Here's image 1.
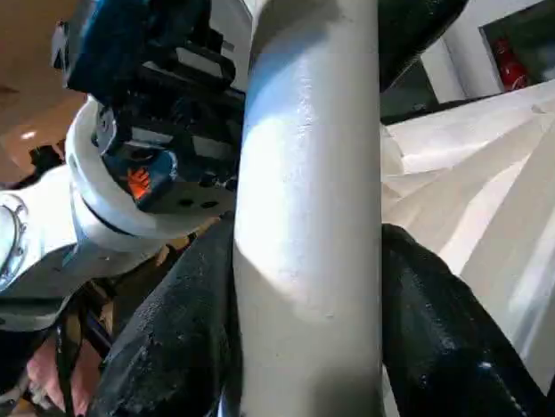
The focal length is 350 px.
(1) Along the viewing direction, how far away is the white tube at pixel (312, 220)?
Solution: roughly 89 mm
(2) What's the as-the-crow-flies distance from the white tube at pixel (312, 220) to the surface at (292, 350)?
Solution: roughly 32 mm
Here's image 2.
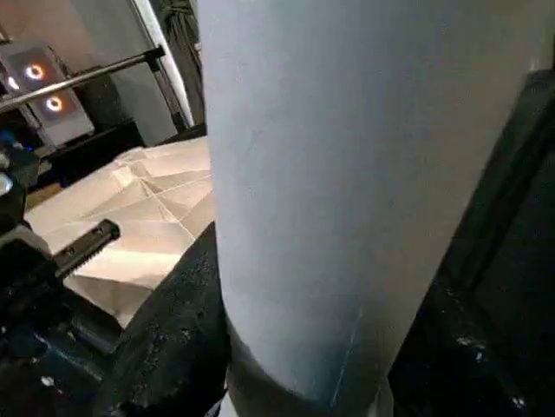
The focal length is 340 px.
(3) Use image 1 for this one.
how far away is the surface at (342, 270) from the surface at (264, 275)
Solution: roughly 20 mm
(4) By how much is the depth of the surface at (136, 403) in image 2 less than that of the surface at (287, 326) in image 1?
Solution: 26 mm
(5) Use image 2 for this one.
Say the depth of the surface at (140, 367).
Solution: roughly 62 mm
